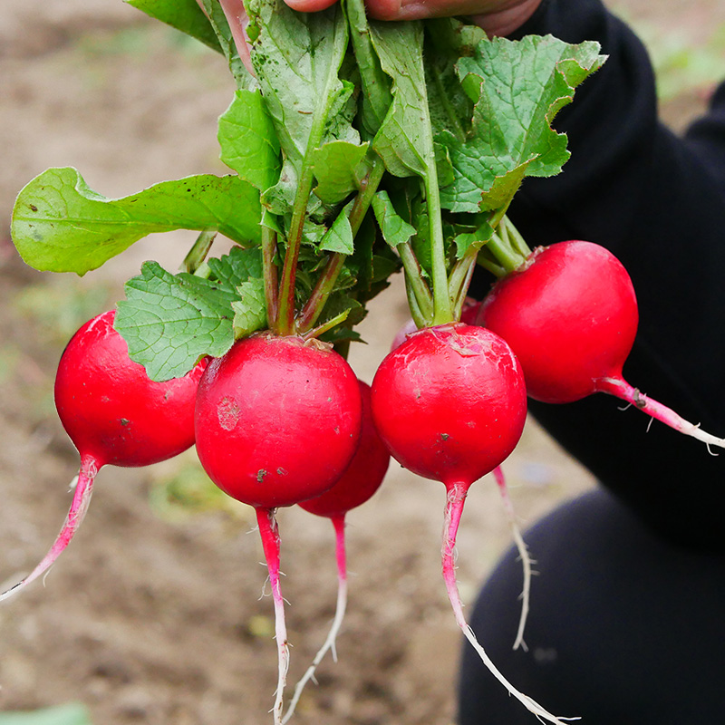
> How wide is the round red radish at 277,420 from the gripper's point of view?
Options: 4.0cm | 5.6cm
4.0cm
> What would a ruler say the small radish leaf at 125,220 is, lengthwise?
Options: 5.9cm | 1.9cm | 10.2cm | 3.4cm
5.9cm
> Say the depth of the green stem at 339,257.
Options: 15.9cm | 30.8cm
30.8cm
